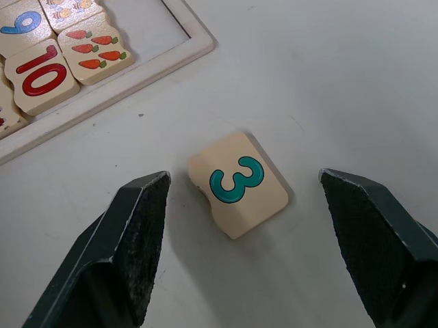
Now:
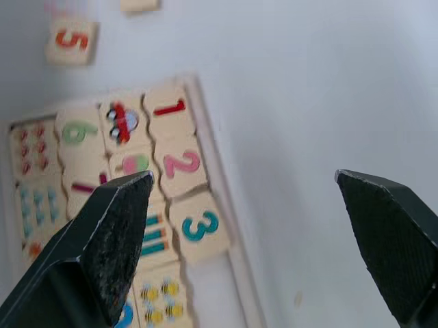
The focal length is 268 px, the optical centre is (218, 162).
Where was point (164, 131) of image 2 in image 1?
out of view
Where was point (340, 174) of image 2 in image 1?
on the gripper
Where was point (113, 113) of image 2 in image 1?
out of view
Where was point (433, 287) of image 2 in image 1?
on the gripper
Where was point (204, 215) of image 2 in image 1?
out of view
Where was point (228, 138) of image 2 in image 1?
out of view
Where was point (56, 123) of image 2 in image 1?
out of view
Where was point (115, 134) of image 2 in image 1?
out of view
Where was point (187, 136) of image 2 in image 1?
out of view
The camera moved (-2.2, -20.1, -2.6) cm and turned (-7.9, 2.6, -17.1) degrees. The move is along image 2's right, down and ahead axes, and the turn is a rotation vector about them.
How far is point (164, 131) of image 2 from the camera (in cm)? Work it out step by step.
Match in image 1: out of view, so can't triangulate
Depth by eye ≈ 16.7 cm
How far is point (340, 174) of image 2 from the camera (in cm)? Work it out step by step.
Match in image 1: it moves with the camera, so can't triangulate
Depth by eye ≈ 9.9 cm
